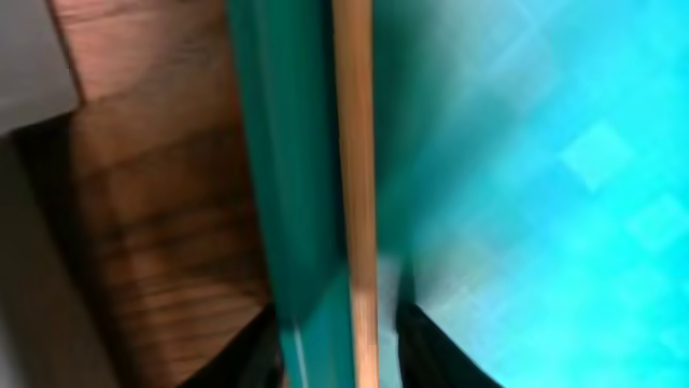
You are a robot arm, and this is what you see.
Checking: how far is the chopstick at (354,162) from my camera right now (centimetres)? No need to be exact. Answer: 7
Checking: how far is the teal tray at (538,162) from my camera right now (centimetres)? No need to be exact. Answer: 8
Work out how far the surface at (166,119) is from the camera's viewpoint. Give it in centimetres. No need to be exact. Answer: 8
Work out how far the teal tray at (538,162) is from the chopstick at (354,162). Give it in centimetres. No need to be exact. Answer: 4
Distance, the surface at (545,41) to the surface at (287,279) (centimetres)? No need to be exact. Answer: 7
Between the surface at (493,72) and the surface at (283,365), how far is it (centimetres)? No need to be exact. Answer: 8
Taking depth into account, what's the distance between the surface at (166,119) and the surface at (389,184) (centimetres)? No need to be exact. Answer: 5
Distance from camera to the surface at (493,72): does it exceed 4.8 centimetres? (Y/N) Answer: Y
